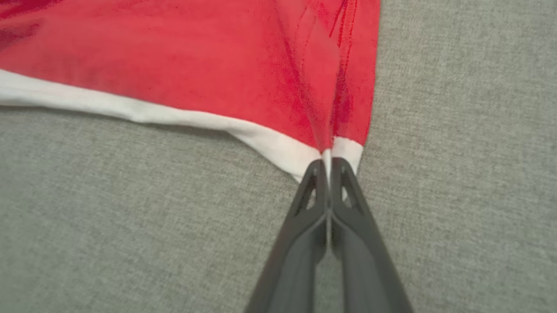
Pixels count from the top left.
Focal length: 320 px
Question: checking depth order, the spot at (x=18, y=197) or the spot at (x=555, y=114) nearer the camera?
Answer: The nearer one is the spot at (x=555, y=114).

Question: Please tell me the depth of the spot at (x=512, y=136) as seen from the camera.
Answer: Looks like 10cm.

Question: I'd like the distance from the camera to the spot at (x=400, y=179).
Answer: Looks like 10cm.

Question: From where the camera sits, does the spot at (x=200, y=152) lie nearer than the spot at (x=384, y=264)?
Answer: No

